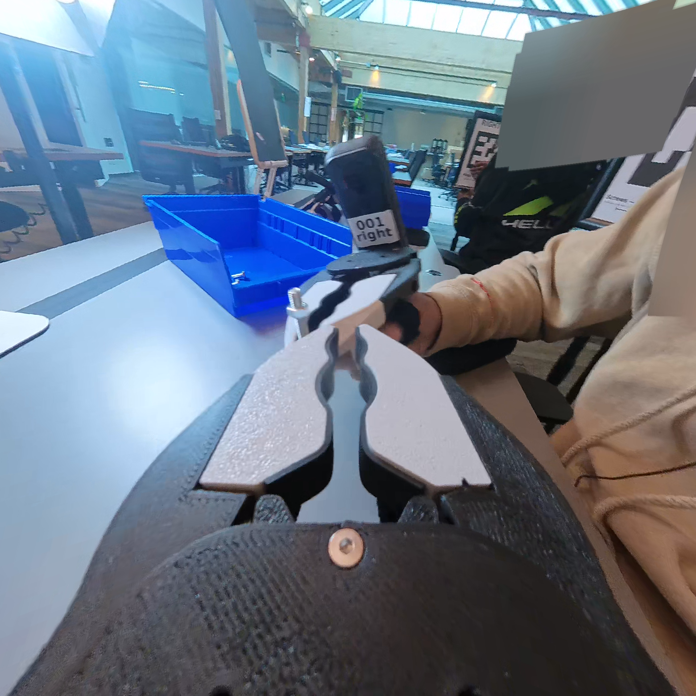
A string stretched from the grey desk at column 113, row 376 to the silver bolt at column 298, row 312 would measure 24.8 centimeters.
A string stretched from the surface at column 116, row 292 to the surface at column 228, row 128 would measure 539.5 centimeters.
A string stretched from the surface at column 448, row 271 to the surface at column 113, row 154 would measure 219.8 centimeters.
